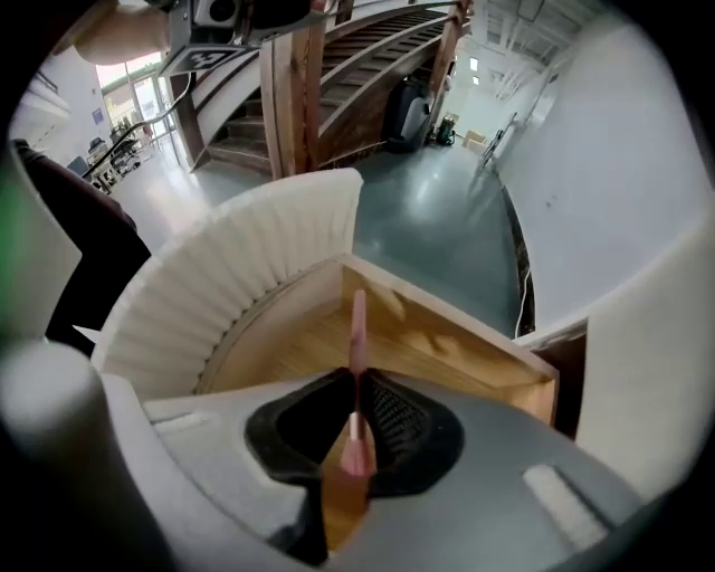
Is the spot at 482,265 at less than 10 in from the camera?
No.
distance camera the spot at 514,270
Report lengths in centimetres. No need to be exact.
Approximately 86 cm.
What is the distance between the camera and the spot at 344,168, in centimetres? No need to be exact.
Approximately 108 cm.
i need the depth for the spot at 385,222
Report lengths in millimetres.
Approximately 852 mm.
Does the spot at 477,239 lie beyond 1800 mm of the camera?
No.
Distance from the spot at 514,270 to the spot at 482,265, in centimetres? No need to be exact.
Approximately 32 cm.
